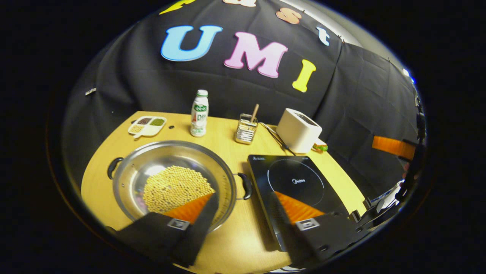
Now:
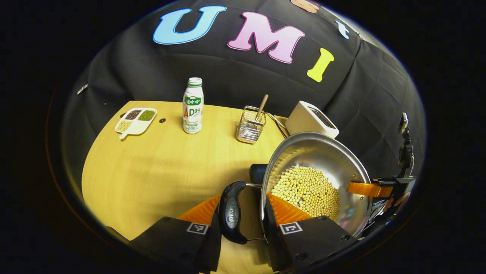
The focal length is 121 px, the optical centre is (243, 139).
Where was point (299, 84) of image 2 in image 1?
[286, 96]
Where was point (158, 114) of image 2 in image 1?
[167, 122]
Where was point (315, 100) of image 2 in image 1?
[302, 109]
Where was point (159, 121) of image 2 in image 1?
[169, 127]
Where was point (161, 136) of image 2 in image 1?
[171, 138]
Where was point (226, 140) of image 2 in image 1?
[226, 142]
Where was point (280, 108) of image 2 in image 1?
[271, 118]
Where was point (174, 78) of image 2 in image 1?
[180, 93]
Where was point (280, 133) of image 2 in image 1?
[272, 138]
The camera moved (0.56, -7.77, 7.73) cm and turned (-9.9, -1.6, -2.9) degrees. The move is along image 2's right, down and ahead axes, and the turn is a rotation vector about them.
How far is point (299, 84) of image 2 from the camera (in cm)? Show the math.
Match in image 1: (286, 96)
Lens distortion: too large to triangulate
Depth by eye ~ 61.1 cm
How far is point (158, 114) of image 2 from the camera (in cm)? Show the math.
Match in image 1: (167, 122)
Lens distortion: too large to triangulate
Depth by eye ~ 41.2 cm
